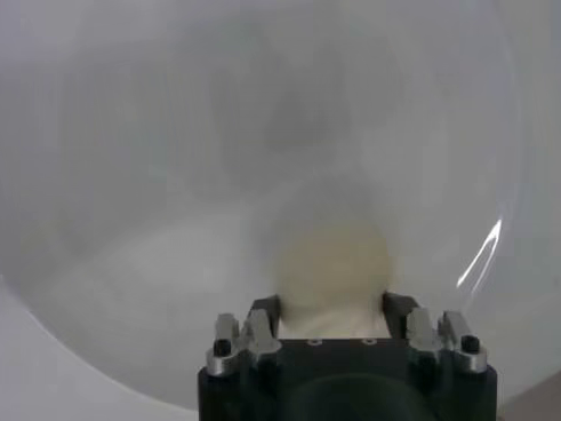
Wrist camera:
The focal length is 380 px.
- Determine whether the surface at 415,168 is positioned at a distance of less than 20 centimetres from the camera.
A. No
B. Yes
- A
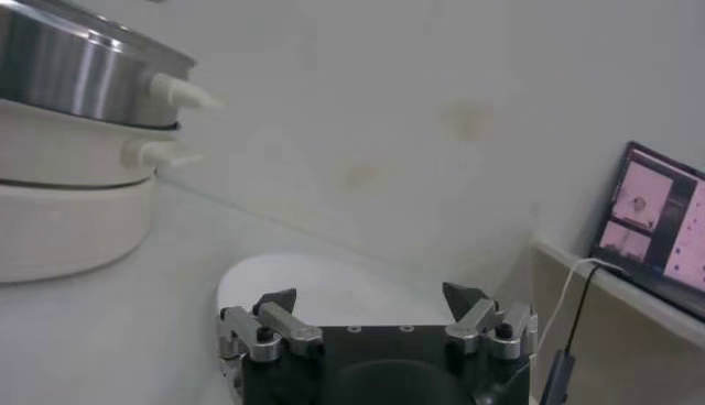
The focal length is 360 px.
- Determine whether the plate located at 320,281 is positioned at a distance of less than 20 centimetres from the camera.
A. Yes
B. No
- B
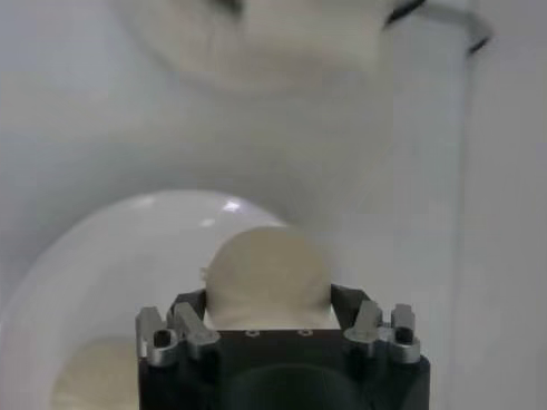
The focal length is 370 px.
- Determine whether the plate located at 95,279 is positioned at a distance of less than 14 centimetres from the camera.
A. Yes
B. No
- B
